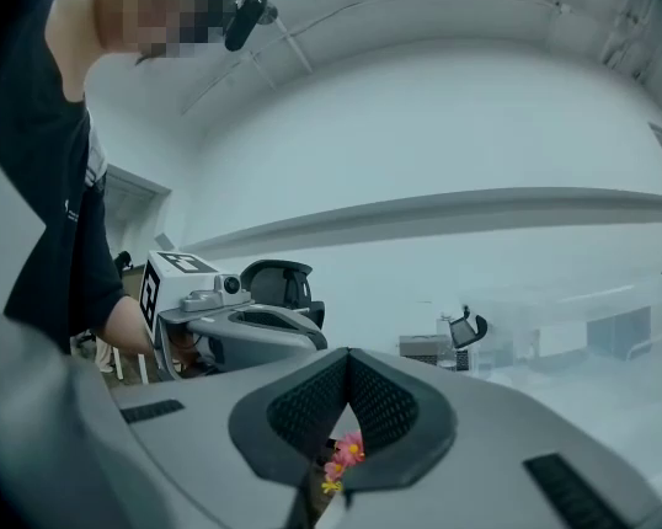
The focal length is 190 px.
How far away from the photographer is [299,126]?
1226 millimetres

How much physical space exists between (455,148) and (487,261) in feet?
1.981

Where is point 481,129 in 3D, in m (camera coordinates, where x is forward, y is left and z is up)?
(0.661, -0.783, 0.723)

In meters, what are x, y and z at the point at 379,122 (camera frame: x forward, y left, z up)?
(0.935, -0.276, 0.866)

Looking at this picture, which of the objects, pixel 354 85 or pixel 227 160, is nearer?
pixel 354 85

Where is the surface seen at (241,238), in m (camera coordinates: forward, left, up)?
(1.472, 0.736, 0.213)

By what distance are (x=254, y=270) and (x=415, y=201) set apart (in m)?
0.781

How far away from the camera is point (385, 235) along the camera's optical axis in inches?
39.27

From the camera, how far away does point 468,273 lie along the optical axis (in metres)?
0.774

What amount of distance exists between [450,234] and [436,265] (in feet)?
0.596

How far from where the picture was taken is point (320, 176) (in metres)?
1.064

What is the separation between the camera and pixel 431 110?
797 millimetres

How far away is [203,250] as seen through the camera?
5.851ft

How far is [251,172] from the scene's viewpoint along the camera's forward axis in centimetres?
138.0

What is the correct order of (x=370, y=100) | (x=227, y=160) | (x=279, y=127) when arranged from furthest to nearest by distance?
(x=227, y=160)
(x=279, y=127)
(x=370, y=100)

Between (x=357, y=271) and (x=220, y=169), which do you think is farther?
(x=220, y=169)

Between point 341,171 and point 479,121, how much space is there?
2.792 ft

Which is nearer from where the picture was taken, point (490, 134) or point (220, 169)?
point (490, 134)

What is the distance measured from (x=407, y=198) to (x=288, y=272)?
645 mm

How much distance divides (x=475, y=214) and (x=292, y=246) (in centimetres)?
113.8

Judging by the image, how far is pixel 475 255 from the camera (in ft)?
2.511

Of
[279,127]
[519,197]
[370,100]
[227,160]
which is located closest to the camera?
[519,197]

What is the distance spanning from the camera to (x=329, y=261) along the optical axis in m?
1.137
